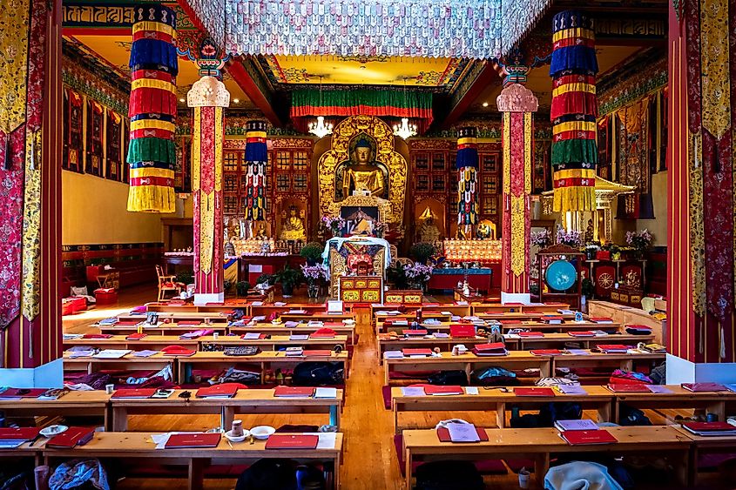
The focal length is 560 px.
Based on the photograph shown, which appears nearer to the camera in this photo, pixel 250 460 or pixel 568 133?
pixel 250 460

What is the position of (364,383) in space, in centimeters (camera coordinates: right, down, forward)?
(-4, 142, 579)

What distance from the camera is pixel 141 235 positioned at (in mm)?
16344

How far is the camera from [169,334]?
259 inches

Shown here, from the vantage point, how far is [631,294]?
10.9 m

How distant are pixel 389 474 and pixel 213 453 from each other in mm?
1279

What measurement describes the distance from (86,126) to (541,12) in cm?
990

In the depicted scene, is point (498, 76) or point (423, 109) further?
point (423, 109)

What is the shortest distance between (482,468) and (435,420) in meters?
1.19

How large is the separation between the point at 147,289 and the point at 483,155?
11.0 m

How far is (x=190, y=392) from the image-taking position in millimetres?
3646

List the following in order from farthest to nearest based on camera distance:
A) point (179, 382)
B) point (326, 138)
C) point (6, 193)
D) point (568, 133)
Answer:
point (326, 138), point (568, 133), point (179, 382), point (6, 193)

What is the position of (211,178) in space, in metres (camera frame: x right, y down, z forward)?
(-2.78, -1.17, 10.00)

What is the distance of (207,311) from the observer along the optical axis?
8008 mm

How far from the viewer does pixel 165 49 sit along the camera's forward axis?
722 centimetres

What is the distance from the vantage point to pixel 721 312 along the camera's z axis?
4309 mm

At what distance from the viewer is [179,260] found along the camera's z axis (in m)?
14.1

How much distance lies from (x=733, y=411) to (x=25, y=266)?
5.09 metres

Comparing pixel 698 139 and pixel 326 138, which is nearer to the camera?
pixel 698 139

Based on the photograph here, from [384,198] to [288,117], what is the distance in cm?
388

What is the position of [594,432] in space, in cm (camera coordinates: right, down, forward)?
(119, 99, 297)

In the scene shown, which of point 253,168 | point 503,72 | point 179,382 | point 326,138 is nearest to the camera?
point 179,382

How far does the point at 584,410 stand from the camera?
4.89 meters
